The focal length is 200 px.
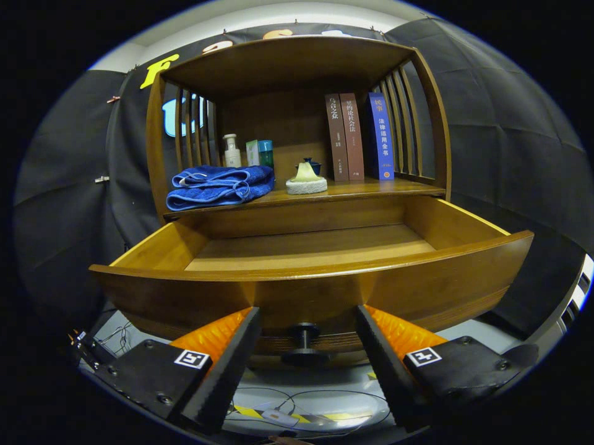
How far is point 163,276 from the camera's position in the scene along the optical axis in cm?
13.2

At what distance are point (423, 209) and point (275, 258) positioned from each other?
310 millimetres

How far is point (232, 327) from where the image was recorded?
10.4 cm

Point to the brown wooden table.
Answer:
[365, 187]

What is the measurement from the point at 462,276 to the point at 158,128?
0.513 m

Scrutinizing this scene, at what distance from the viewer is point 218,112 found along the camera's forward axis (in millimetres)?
557

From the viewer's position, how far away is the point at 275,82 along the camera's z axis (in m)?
0.459

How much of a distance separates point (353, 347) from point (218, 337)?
0.107 m

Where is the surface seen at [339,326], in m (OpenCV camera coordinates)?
(0.031, 0.090, 0.133)

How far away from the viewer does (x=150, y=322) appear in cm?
14.8

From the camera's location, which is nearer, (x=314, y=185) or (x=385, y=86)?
(x=314, y=185)

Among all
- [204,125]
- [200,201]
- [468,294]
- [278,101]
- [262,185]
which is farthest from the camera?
[278,101]

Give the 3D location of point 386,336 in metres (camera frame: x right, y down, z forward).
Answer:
(0.048, 0.071, 0.085)

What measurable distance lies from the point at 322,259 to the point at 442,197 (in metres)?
0.259

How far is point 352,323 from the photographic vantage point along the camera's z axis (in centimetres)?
13.2

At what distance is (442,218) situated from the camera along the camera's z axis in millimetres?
282

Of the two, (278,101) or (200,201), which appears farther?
(278,101)

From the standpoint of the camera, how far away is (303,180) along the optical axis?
1.101 feet
